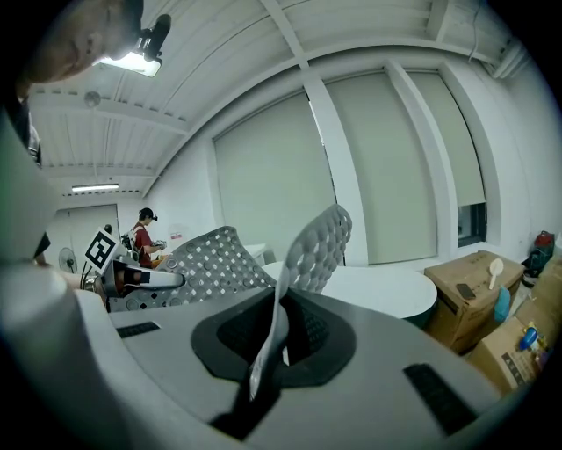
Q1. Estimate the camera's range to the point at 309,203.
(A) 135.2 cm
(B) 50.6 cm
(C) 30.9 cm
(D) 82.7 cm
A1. A

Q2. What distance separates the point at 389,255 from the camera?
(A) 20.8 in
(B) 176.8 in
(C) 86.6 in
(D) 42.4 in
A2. D

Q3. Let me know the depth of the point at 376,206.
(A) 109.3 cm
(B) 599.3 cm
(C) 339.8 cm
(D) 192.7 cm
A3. A

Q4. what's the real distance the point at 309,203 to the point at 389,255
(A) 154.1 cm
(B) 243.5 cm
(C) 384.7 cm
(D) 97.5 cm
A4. D

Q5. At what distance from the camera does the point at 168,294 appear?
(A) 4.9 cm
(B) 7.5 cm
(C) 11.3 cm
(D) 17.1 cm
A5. D

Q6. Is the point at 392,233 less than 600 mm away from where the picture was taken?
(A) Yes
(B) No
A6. B

